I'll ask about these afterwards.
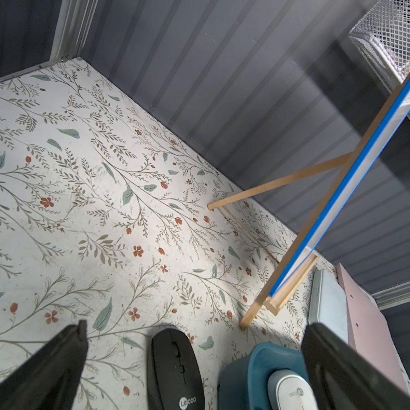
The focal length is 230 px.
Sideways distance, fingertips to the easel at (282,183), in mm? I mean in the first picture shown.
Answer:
I'd say 155 millimeters right.
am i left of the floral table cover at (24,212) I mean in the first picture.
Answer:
No
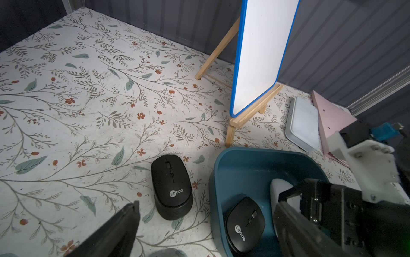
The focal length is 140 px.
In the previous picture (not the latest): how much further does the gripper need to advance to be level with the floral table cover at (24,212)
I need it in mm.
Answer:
168 millimeters along the approach axis.
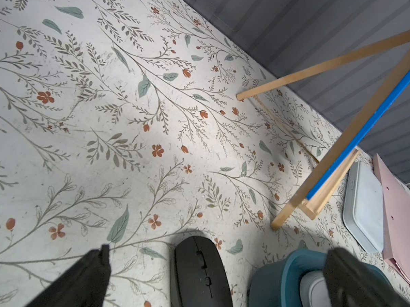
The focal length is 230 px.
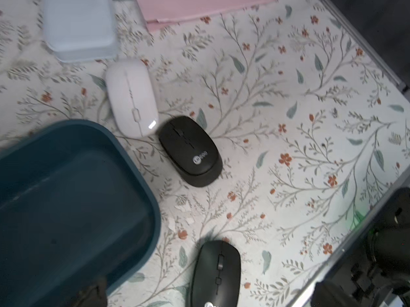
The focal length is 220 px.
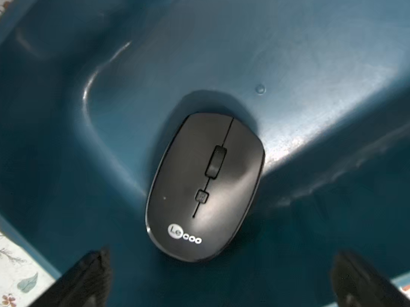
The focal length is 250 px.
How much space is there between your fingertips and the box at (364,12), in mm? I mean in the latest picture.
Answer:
Around 129 millimeters, I'd say.
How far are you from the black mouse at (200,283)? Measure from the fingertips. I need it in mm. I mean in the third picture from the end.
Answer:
It measures 152 millimeters.
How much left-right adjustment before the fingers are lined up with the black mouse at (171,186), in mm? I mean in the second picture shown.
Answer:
Roughly 51 millimeters left for the black mouse at (171,186).
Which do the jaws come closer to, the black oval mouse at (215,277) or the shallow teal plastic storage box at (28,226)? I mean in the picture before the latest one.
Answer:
It would be the black oval mouse.
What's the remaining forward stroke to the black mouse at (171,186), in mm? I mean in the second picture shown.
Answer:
Approx. 98 millimeters.
